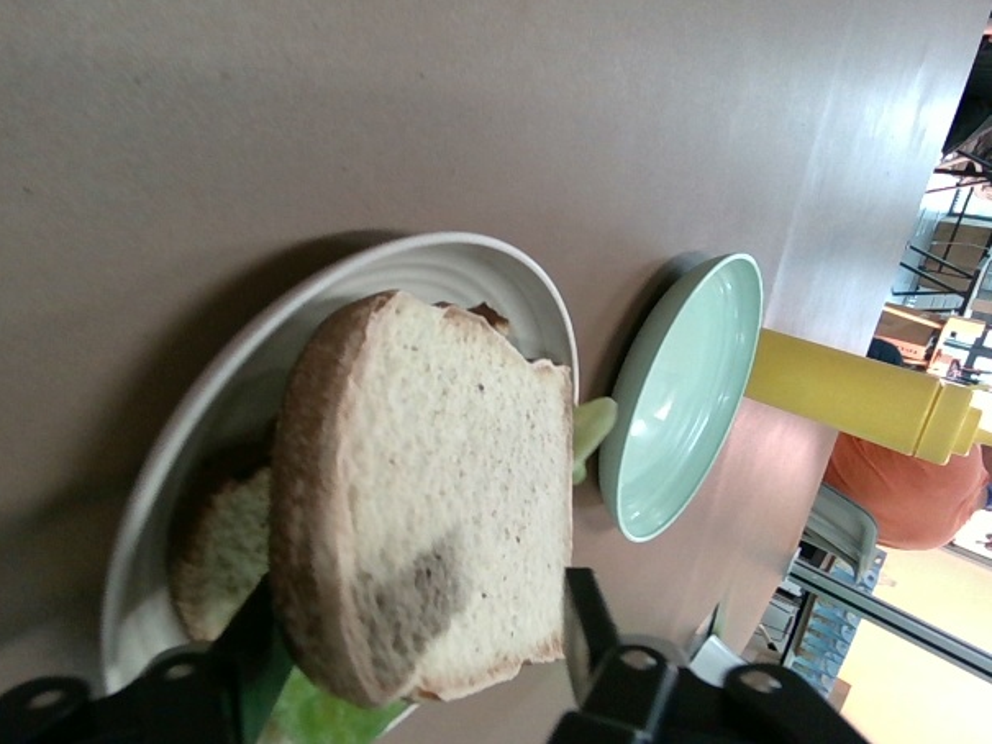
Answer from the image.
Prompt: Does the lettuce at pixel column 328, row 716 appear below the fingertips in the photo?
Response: Yes.

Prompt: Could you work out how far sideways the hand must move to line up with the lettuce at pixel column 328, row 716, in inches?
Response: Close to 1.4 in left.

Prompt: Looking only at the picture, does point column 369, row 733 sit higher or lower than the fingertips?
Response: In the picture, point column 369, row 733 appears lower than the fingertips.

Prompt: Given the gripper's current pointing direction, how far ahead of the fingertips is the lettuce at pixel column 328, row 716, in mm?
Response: 31 mm or so.

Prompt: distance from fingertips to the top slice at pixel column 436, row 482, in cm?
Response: 3.3 cm from the fingertips.

